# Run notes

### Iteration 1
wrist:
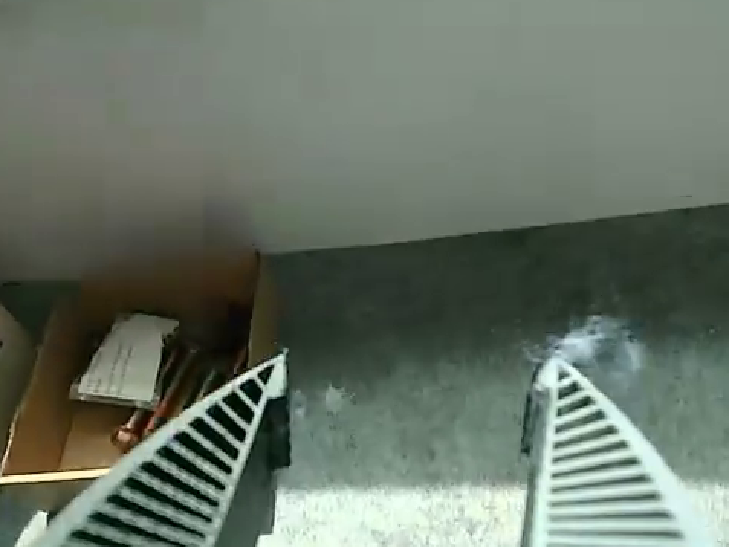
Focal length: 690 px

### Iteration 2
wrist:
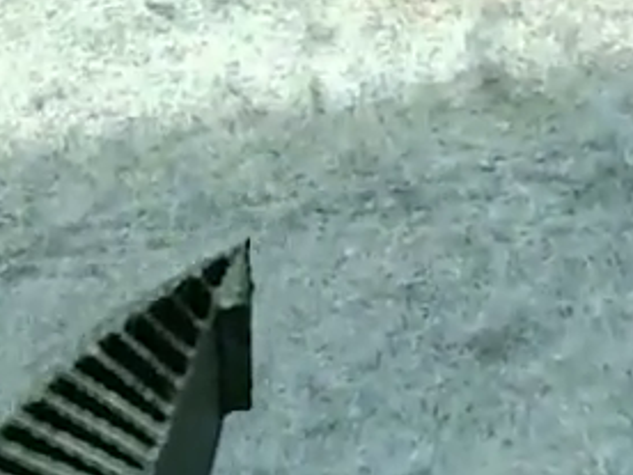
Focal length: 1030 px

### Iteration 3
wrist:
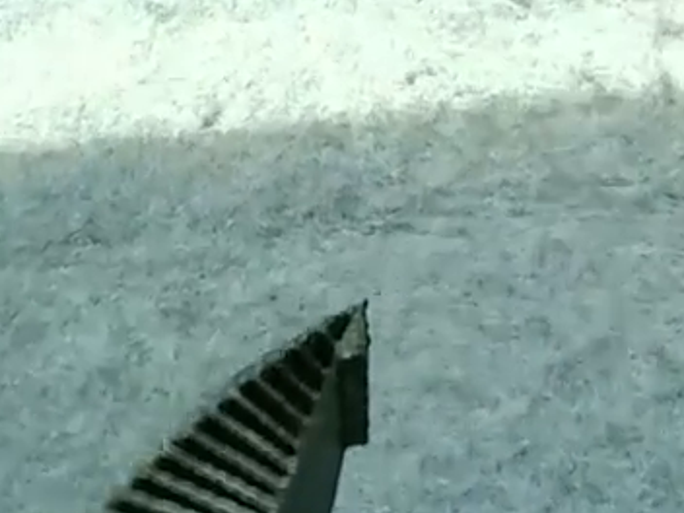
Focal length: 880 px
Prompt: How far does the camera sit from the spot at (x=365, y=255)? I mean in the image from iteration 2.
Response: 0.237 m

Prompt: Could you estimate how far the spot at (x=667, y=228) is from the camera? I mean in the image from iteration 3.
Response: 0.211 m

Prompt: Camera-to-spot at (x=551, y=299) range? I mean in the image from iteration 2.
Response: 0.230 m

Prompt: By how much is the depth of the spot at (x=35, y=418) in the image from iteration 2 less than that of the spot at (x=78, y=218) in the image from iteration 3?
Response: 0.156 m

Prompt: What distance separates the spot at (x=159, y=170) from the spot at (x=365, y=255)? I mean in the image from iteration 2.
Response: 0.055 m

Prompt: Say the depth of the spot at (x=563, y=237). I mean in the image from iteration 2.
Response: 0.237 m

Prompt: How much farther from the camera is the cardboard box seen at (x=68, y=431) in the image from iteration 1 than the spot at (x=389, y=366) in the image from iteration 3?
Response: 0.239 m

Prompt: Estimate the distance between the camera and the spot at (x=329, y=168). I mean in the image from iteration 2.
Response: 0.248 m

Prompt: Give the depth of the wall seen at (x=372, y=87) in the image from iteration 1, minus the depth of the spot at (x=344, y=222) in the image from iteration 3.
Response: 0.163 m

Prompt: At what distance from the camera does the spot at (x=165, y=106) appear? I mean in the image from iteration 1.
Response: 0.411 m

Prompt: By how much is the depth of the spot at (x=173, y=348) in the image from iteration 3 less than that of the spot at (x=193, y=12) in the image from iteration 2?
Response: 0.041 m

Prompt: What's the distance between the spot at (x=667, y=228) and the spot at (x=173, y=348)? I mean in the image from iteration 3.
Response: 0.128 m

